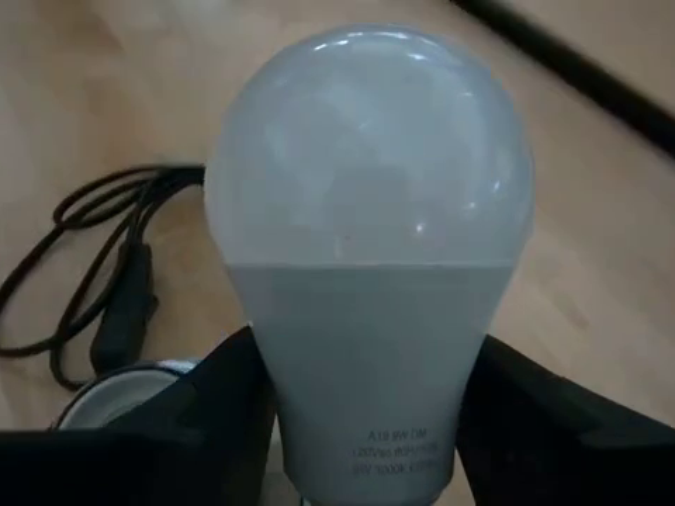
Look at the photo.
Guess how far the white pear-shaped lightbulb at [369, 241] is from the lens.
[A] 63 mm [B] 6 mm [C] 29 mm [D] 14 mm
[A]
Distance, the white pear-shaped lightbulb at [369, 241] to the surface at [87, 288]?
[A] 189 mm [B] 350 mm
[A]
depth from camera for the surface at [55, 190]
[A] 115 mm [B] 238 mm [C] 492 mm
[B]
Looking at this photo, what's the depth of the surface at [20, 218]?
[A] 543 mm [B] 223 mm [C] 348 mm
[B]
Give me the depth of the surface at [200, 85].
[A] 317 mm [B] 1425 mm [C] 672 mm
[A]
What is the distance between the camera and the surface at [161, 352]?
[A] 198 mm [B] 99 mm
[A]
